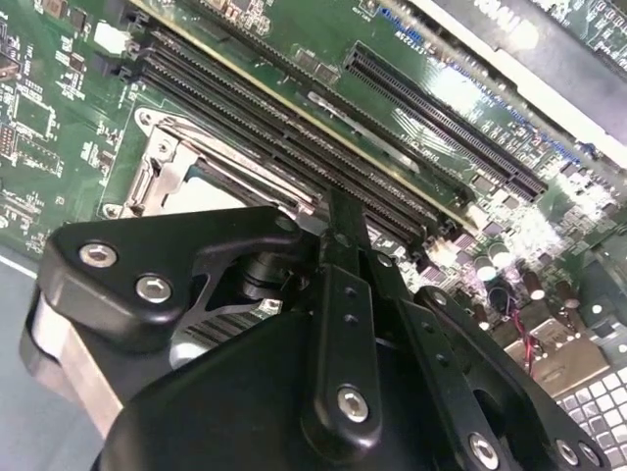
Give me the range from the camera to the socket @ (162, 167).
(A) 6.4cm (B) 28.5cm (C) 10.5cm (D) 17.3cm
Answer:
D
Which is nearer to the camera, would you say: the cpu @ (201, 196) or pixel (250, 41)?
(A) pixel (250, 41) (B) the cpu @ (201, 196)
Answer:
A
Does pixel (363, 244) appear deeper in the image than pixel (48, 429)?
(A) Yes (B) No
Answer:
B
Of the two, pixel (469, 39) and pixel (229, 258), which one is farther back?
(A) pixel (469, 39) (B) pixel (229, 258)
Answer:
B
What distance separates the socket @ (162, 167) from pixel (363, 244)?
(A) 77.2cm (B) 19.7cm (C) 39.0cm (D) 9.9cm
Answer:
D
Range to pixel (398, 60)?
(A) 13.8cm (B) 27.5cm (C) 109.3cm (D) 54.8cm
Answer:
A
Pixel (229, 258) from the cpu @ (201, 196), distance?
(A) 4.7cm (B) 14.8cm (C) 26.2cm (D) 8.3cm
Answer:
D
Distance from camera to pixel (485, 140): does it exceed 7cm?
(A) No (B) Yes
Answer:
B
